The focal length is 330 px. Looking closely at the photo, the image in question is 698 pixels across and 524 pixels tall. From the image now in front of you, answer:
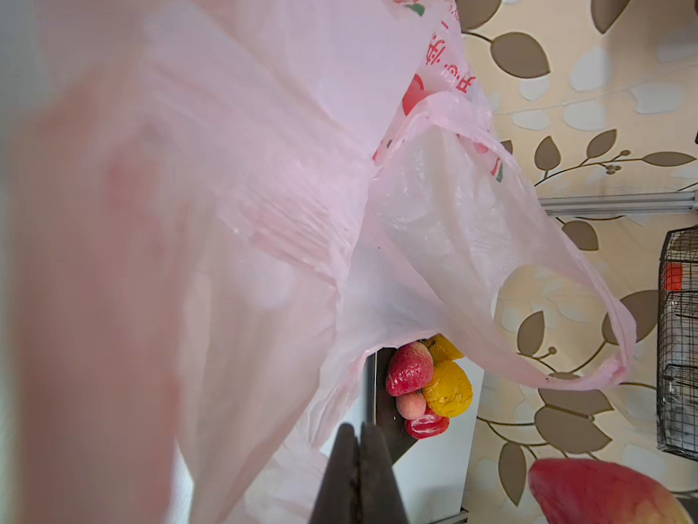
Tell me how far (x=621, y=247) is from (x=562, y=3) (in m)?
0.539

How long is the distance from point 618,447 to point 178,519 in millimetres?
772

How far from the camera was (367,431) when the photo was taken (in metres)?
0.089

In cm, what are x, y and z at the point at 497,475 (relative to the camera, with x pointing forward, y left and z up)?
(71.5, -33.2, -44.4)

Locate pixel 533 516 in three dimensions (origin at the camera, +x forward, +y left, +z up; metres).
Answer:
(0.651, -0.377, -0.485)

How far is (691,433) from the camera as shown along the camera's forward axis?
509mm

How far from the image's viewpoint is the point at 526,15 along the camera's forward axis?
19.47 inches

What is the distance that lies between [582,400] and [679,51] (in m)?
0.611

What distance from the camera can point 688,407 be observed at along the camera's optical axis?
20.59 inches

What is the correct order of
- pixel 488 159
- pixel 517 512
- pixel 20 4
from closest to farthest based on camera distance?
pixel 20 4 < pixel 488 159 < pixel 517 512

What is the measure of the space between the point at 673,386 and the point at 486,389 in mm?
351

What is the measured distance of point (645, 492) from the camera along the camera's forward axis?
15.7 centimetres

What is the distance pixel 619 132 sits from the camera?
2.002 feet

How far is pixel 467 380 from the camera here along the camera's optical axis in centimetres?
42.3

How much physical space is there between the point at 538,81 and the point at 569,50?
67 millimetres

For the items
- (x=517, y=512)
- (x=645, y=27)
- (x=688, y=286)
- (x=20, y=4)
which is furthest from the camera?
(x=517, y=512)

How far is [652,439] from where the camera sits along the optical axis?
59.2cm

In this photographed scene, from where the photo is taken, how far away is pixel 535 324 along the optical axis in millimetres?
786

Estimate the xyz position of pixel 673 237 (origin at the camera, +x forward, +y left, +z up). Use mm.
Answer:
(603, -631, 45)

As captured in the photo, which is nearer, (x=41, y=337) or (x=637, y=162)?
(x=41, y=337)

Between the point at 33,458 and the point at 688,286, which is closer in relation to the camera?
the point at 33,458

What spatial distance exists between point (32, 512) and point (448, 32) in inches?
13.40

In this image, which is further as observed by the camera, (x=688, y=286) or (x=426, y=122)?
(x=688, y=286)
